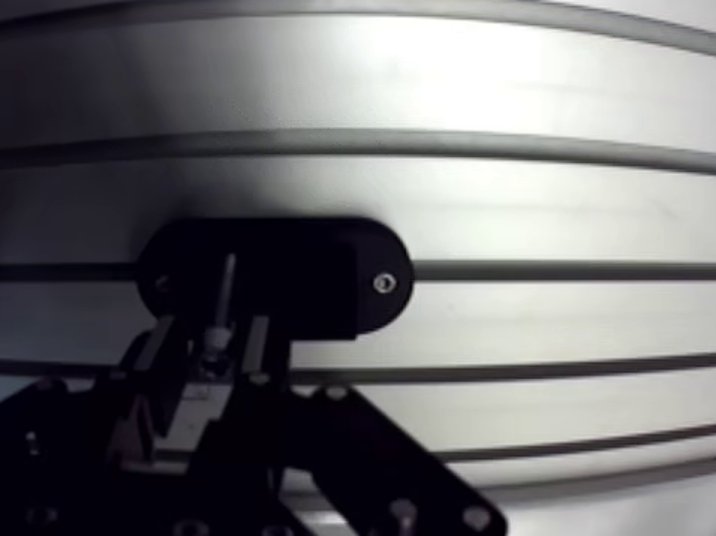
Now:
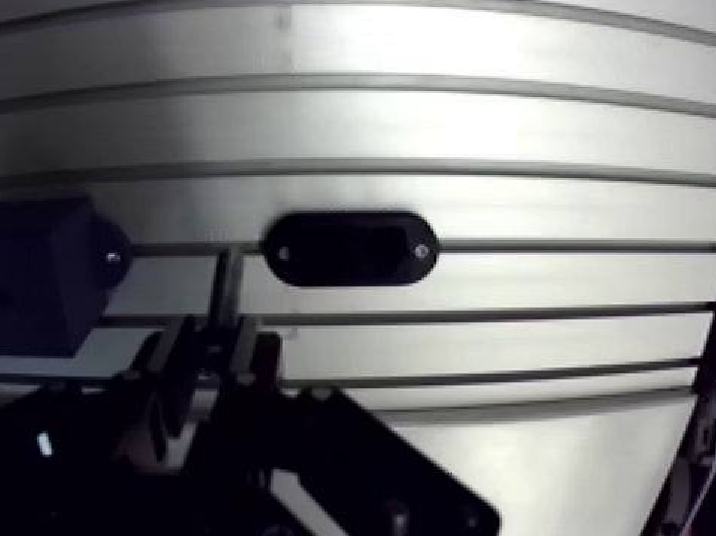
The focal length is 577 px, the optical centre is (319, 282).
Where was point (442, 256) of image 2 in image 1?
[418, 288]
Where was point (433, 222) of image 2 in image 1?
[404, 235]
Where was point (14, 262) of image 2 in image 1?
out of view
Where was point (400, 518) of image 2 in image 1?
on the gripper
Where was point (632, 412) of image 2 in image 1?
[683, 490]
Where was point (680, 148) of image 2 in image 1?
out of view
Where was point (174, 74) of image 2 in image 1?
[9, 16]
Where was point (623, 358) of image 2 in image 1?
[680, 422]
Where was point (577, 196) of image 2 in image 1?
[638, 196]
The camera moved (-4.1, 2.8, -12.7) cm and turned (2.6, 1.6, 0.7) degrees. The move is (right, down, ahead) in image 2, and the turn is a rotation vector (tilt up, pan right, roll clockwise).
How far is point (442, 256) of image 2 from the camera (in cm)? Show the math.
Match in image 1: (418, 288)
Lens distortion: small
With the camera's turn undone = (418, 288) rotated by (-2.6, -1.6, -0.7) degrees = (402, 313)
Shift in y = 313 - 256 = 57 px
Pixels from centre = 313 - 282 = 31 px
Depth = (focal length * move down - pixels from centre * move ahead) / shift = (577 * 2.8 - 31 * (-12.7)) / 57 = (1615.6 - (-393.7)) / 57 = 2009.3 / 57 = 35.3 cm
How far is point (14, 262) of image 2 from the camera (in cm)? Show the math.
Match in image 1: out of view, so can't triangulate
Depth ~ 27.6 cm
